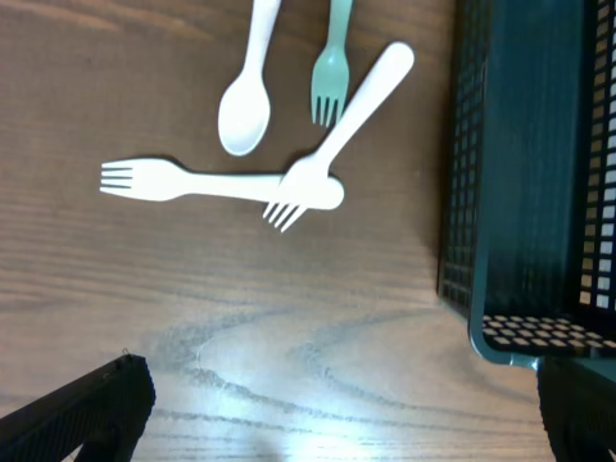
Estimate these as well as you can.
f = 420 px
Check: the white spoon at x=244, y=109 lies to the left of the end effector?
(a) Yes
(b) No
a
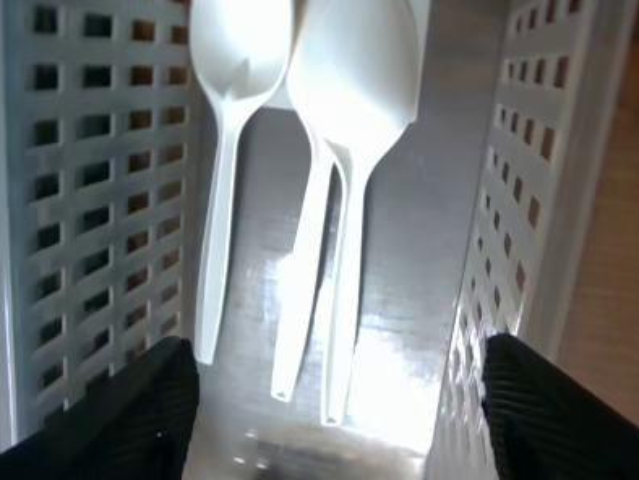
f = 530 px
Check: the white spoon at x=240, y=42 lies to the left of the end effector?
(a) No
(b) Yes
b
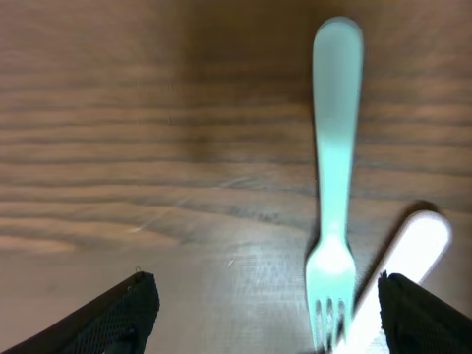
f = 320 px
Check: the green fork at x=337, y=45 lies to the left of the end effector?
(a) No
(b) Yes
a
